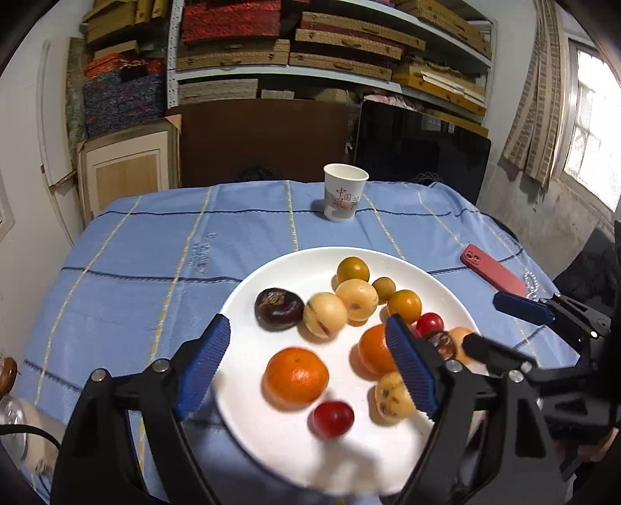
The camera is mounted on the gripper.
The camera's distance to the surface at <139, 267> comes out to 0.266 meters.
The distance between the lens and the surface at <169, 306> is 0.231 meters.
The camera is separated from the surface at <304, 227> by 0.378 meters.
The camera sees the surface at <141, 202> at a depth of 0.390 meters.
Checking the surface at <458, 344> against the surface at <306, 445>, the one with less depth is the surface at <306, 445>.
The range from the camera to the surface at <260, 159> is 1.080 meters.
